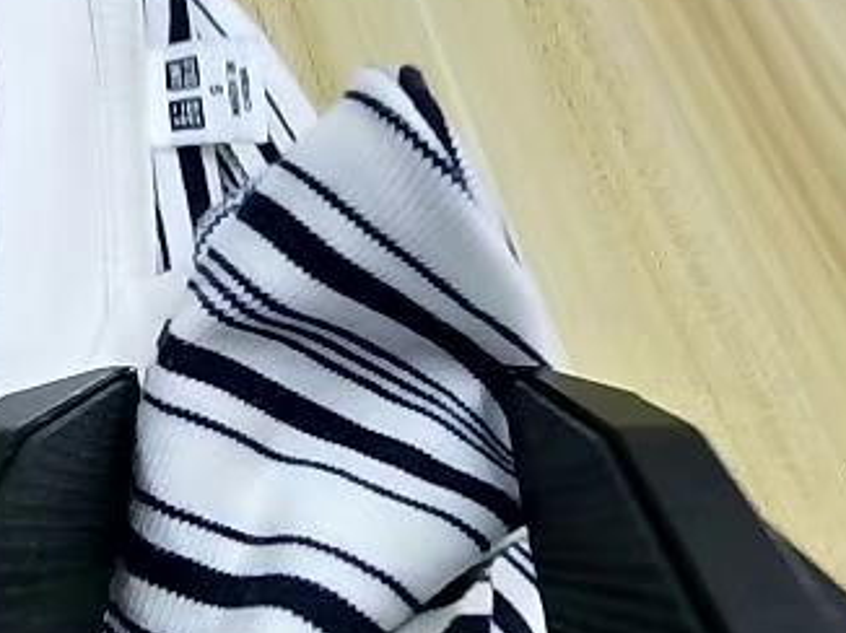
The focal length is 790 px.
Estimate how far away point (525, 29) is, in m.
0.189
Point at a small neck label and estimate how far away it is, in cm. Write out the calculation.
Location: (208, 84)
Edges: (149, 93), (263, 93)
Size in pixels = 263 − 149 = 114 px
Actual size ≈ 2.0 cm
Depth = focal length × actual size / size in pixels = 790 × 2.0 / 114 = 13.9 cm
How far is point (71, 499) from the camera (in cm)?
7.7
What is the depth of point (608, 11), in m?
0.206
